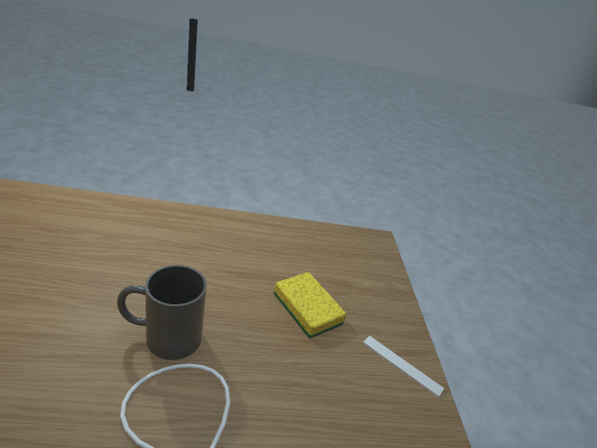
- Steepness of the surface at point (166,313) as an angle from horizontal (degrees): 90
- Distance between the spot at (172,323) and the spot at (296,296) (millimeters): 205
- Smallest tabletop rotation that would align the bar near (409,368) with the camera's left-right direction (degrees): 39
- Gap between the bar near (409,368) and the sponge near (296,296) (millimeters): 41
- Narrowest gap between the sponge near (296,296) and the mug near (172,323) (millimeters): 133
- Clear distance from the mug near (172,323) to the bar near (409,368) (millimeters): 233
